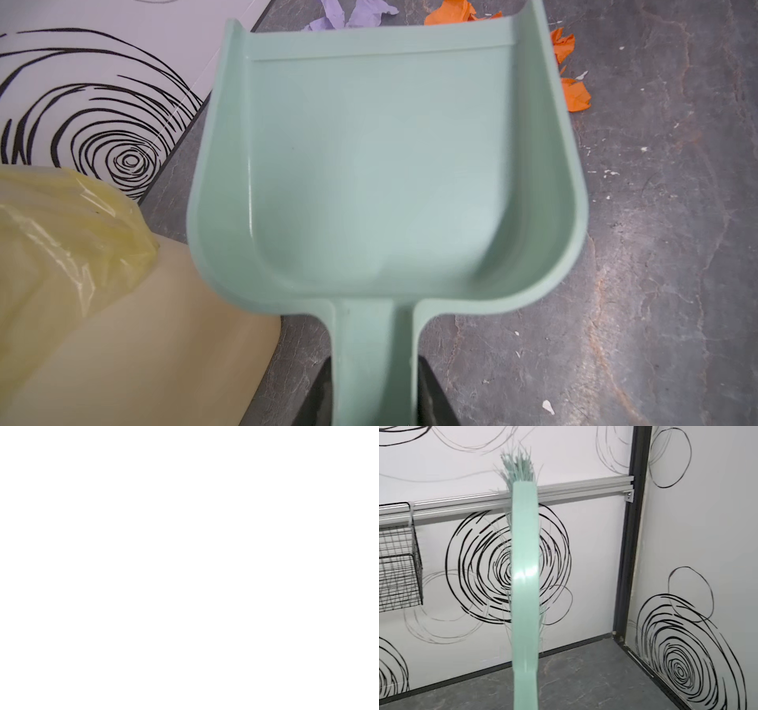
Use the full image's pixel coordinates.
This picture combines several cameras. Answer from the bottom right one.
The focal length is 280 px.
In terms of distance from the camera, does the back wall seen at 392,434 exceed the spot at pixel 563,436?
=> nope
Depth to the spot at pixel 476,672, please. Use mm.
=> 714 mm
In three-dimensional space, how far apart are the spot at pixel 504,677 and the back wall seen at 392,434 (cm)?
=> 56.1 cm
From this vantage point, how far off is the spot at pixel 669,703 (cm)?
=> 65.7 cm
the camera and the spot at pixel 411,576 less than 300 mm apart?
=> nope
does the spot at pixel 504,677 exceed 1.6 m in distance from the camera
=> nope
